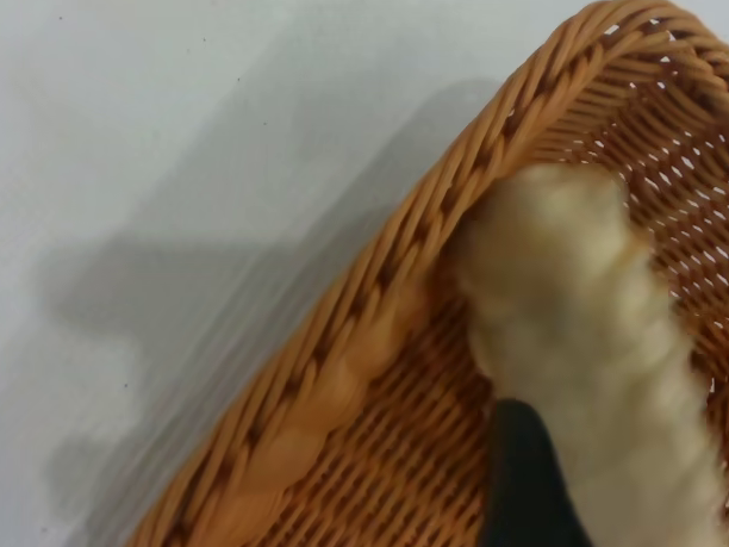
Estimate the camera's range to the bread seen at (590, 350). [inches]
I'd say 8.7 inches.
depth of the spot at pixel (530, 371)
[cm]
About 22.8 centimetres.
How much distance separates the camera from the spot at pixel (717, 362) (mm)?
303 millimetres, roughly.
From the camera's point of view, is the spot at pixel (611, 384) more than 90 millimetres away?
yep
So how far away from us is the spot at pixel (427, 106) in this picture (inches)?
Maybe 11.4 inches.
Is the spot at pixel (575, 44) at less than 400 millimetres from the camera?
yep
